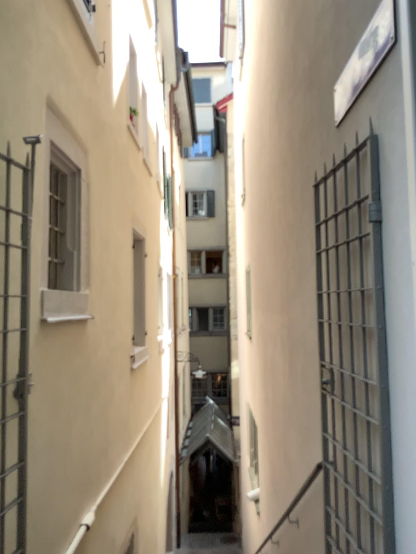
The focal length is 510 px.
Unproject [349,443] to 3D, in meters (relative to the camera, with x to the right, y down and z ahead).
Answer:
(0.64, 0.76, 2.31)

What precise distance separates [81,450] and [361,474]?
7.38 ft

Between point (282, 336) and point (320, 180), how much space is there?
1954mm

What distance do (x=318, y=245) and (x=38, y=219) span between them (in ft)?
5.12

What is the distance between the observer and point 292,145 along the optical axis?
3.91 m

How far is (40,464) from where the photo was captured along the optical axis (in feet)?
9.37

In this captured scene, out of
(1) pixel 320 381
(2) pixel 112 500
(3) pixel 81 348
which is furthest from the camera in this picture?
(2) pixel 112 500

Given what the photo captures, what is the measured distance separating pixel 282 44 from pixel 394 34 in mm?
2802

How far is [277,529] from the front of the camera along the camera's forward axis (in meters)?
4.45

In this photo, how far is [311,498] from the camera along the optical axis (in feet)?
12.3

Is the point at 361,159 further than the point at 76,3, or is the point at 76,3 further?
the point at 76,3

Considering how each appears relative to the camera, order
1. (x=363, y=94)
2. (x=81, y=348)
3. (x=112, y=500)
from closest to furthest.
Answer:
(x=363, y=94) < (x=81, y=348) < (x=112, y=500)

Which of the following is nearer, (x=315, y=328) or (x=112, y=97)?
(x=315, y=328)

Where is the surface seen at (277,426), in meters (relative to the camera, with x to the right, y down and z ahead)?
(0.64, 1.37, 4.65)

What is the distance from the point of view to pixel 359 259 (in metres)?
2.16

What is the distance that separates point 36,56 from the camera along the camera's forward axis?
2.76 metres

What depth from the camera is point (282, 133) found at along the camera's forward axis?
14.0 ft

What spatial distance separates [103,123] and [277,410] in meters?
3.05

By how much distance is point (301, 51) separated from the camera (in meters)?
3.47

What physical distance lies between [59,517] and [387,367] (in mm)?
2382

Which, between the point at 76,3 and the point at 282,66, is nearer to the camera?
the point at 76,3

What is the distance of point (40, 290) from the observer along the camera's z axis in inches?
113

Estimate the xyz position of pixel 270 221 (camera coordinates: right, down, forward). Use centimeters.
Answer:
(61, -54, 492)
